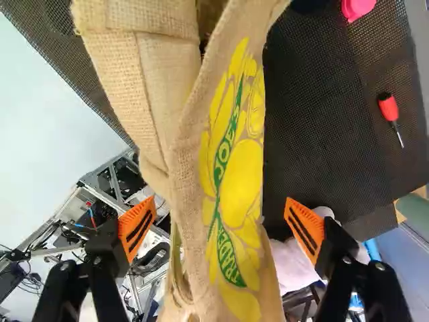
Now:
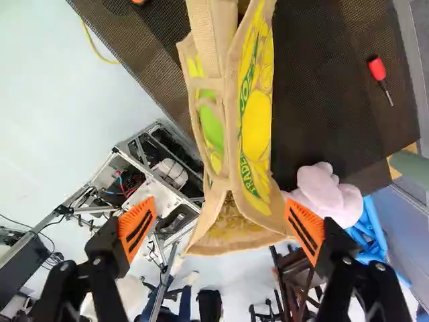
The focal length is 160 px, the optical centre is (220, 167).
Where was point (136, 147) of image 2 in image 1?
[109, 176]
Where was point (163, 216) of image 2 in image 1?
[139, 256]
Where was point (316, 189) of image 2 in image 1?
hidden
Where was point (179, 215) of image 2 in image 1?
[160, 252]
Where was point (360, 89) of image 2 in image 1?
[367, 130]
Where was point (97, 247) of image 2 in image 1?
on the gripper
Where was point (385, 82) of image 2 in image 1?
[396, 122]
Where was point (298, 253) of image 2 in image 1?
hidden
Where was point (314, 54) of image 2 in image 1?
[314, 89]
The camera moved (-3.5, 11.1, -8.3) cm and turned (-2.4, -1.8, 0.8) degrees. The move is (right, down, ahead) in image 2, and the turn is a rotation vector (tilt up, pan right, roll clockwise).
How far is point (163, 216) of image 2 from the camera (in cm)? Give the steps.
Same point in image 1: (139, 256)
Lens distortion: small
Corrected for the turn = (139, 256) rotated by (2.4, 1.8, -0.8) degrees = (148, 247)
Parallax in y = 247 - 216 = 31 px
Pixels from centre = 247 - 167 = 80 px
Depth = (focal length · move down - pixels from centre · move ahead) / parallax = (160 · 11.1 - 80 · (-8.3)) / 31 = (1776 - (-664)) / 31 = 2440 / 31 = 78.7 cm
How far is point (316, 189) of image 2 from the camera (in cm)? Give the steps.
Same point in image 1: hidden, so can't triangulate
Depth ≈ 46.3 cm
